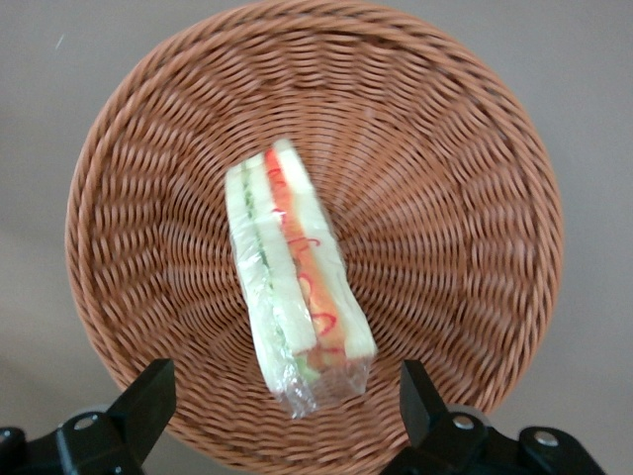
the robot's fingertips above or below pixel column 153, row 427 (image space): above
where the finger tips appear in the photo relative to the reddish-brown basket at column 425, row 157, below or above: below
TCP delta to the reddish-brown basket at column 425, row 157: right by 8.3 centimeters, up by 9.2 centimeters and forward by 10.5 centimeters
